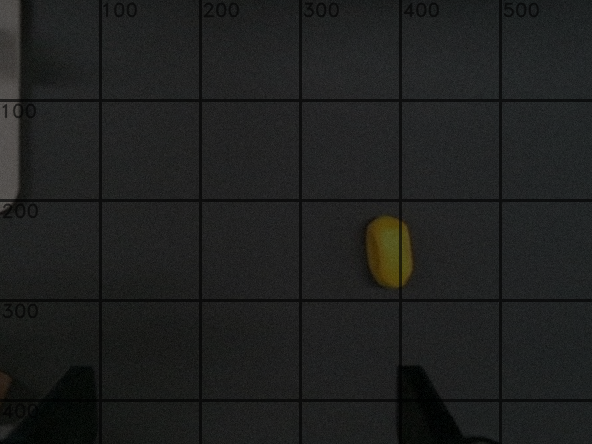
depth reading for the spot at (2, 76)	54.7 centimeters
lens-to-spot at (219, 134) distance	57.2 centimeters
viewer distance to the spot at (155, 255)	59.3 centimeters
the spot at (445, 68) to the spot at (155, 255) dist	39.5 centimeters
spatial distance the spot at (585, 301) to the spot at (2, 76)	73.1 centimeters
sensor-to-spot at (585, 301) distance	63.2 centimeters
